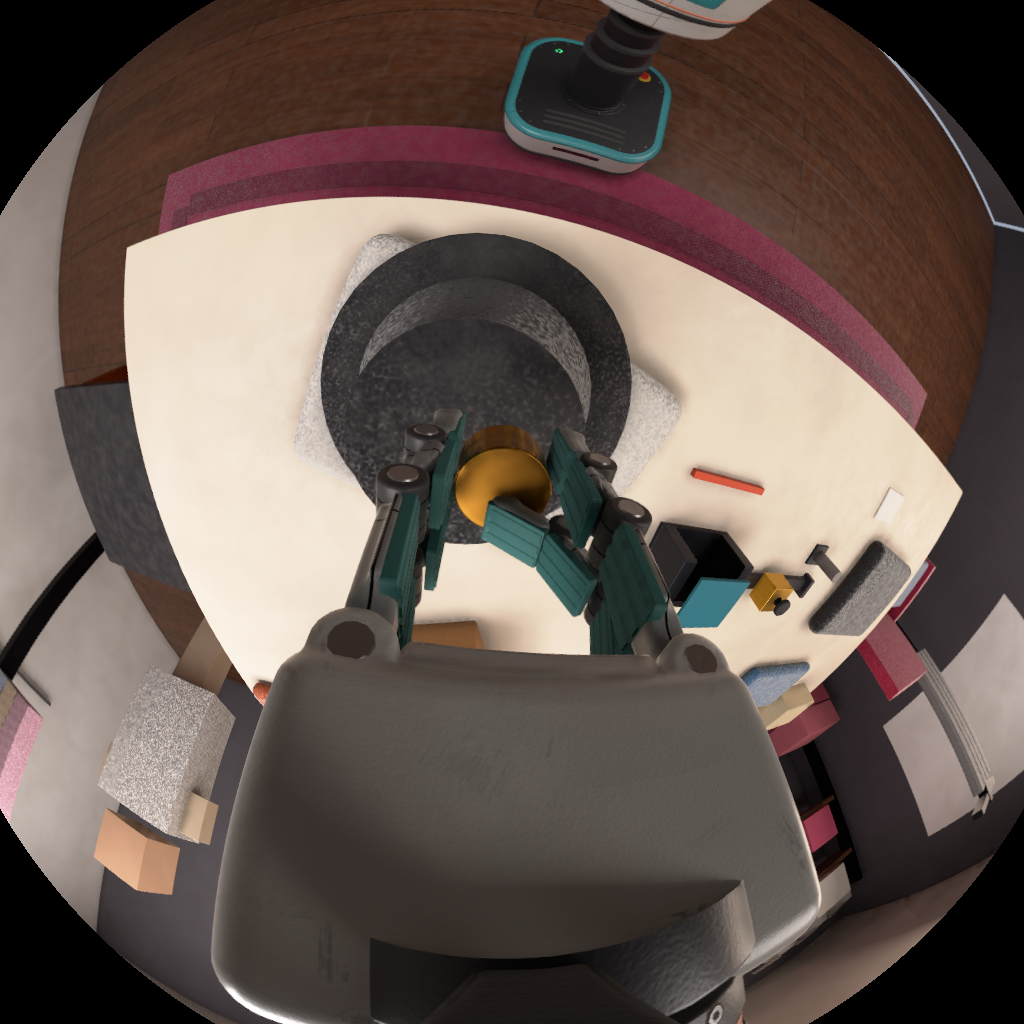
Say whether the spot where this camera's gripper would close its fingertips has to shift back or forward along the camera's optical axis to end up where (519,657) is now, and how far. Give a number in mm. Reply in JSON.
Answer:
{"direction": "back", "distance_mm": 92}

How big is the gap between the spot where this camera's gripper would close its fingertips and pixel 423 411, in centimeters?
12.1

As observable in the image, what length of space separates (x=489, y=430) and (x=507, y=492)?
0.099 feet

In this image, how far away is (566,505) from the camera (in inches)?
4.99

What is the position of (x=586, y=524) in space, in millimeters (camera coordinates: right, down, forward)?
(23, 4, 110)

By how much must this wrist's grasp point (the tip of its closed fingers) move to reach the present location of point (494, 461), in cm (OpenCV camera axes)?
(-0.3, -1.0, -0.5)

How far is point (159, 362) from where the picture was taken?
1.133ft

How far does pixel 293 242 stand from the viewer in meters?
0.301

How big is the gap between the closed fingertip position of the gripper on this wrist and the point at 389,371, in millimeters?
136

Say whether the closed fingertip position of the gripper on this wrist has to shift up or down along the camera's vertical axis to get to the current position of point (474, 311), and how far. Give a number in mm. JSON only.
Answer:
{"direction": "up", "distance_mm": 154}

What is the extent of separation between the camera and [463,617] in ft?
2.207

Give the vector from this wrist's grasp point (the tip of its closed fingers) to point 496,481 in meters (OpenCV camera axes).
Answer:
(-0.003, -0.002, 0.000)

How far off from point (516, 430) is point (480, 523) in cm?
4.5

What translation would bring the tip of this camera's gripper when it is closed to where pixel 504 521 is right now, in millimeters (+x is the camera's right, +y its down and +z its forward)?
(1, 14, -5)

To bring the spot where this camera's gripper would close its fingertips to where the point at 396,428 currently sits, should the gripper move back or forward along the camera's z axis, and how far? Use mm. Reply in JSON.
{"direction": "forward", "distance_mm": 94}

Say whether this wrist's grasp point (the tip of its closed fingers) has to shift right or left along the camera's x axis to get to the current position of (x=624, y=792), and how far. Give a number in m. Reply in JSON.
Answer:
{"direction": "right", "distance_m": 0.018}

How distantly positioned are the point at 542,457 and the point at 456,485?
0.039m

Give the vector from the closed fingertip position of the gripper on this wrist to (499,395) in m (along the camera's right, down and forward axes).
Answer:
(-0.005, -0.069, 0.085)

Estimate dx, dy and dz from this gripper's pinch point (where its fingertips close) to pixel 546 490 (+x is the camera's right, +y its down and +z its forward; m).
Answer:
(0.019, 0.001, 0.004)

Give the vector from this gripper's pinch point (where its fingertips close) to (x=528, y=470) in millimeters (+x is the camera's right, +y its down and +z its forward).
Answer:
(11, -7, -2)
